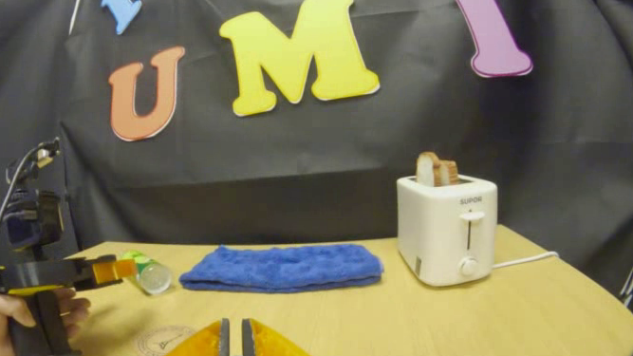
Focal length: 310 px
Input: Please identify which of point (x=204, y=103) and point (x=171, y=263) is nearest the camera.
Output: Comparing how far point (x=204, y=103) and point (x=171, y=263) are from the camera, the nearer is point (x=171, y=263).
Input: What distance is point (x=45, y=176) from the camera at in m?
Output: The estimated depth of point (x=45, y=176) from the camera is 0.779 meters.
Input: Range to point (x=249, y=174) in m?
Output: The depth of point (x=249, y=174) is 0.688 meters.
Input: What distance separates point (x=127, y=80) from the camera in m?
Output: Looking through the camera, point (x=127, y=80) is about 0.801 meters away.
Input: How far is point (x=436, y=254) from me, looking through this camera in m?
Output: The range from the camera to point (x=436, y=254) is 0.395 meters.
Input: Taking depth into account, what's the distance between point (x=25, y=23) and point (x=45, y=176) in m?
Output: From point (x=25, y=23) to point (x=45, y=176) it is 0.860 meters.
